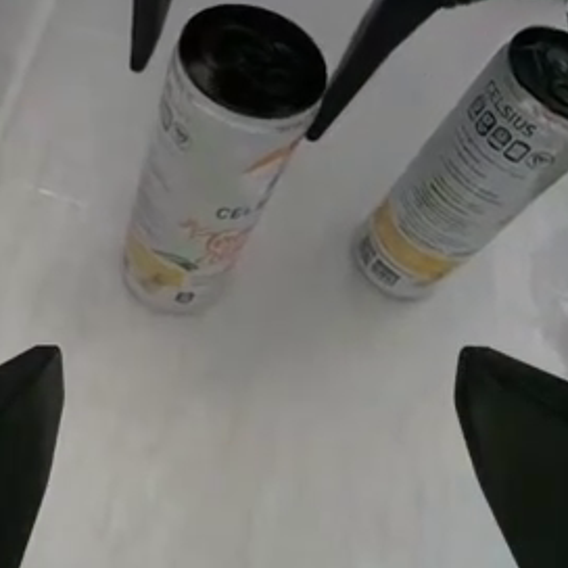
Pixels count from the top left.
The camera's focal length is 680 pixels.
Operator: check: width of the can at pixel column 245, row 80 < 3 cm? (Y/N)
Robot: N.
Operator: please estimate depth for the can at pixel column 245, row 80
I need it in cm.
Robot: 23.4 cm.
